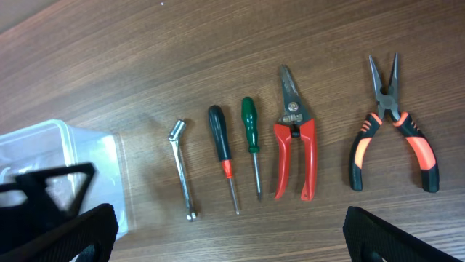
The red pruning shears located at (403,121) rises 1.7 cm from the table.
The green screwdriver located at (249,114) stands 1.8 cm high.
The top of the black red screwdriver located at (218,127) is 2.0 cm above the table.
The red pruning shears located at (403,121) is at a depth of 26.0 cm.
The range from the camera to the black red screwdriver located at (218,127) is 31.6 cm.
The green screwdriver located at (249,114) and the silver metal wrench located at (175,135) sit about 11.1 cm from each other.
